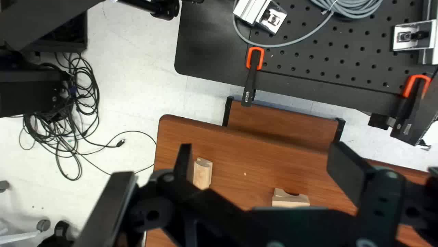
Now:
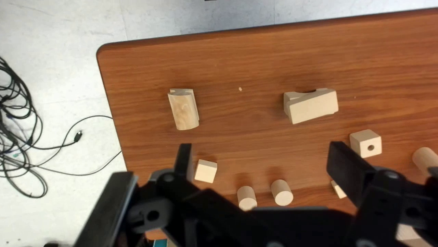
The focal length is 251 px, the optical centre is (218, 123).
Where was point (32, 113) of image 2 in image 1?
[94, 113]
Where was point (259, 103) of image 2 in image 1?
[256, 188]
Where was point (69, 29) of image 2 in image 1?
[147, 61]
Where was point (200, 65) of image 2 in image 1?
[222, 149]
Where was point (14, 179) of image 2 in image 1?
[60, 158]
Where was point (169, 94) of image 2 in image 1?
[195, 163]
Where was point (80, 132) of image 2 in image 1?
[123, 140]
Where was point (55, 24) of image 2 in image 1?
[138, 55]
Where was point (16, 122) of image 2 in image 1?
[81, 116]
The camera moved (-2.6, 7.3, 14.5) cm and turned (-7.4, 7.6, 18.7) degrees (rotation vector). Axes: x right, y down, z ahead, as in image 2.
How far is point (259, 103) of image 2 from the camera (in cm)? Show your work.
In image 1: (256, 188)
Lens distortion: small
With the camera's turn undone = (256, 188) rotated by (7.4, -7.6, -18.7) degrees = (235, 145)
Parallax in y = 145 - 103 = 42 px
Pixels from centre = 145 - 123 = 22 px
Depth = (focal length · move down - pixels from centre · move ahead) / parallax = (251 · 7.3 - 22 · 14.5) / 42 = (1832.3 - 319) / 42 = 1513.3 / 42 = 36.0 cm
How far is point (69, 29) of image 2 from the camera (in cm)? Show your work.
In image 1: (147, 61)
Lens distortion: small
With the camera's turn undone = (147, 61) rotated by (7.4, -7.6, -18.7) degrees = (83, 56)
Parallax in y = 56 - 29 = 27 px
Pixels from centre = 56 - 123 = -67 px
Depth = (focal length · move down - pixels from centre · move ahead) / parallax = (251 · 7.3 - (-67) · 14.5) / 27 = (1832.3 - (-971.5)) / 27 = 2803.8 / 27 = 103.8 cm
